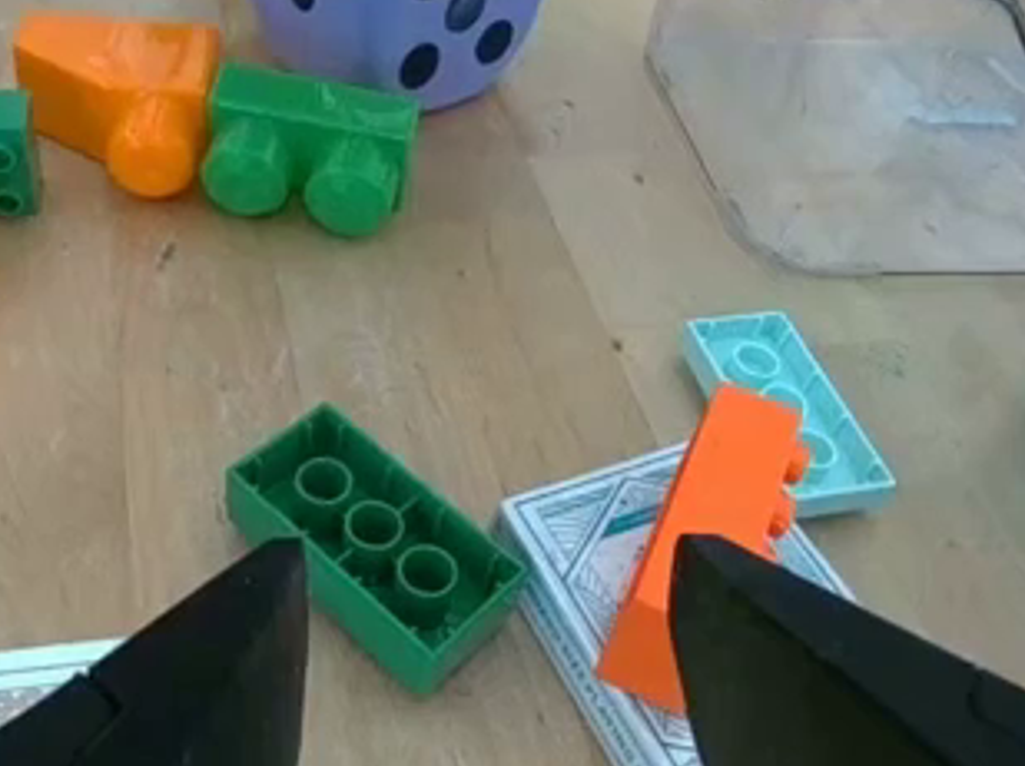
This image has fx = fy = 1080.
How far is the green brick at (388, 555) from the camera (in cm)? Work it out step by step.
Physical span ≈ 6.6 cm
Endpoints: (269, 442), (478, 641)
Span in pixels = √((478 − 269)² + (641 − 442)²) = 289 px
Depth = focal length × physical span ÷ span in pixels = 1080 × 6.6 ÷ 289 = 24.7 cm
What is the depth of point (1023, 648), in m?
0.26
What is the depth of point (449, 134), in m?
0.38
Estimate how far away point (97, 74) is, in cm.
32.3
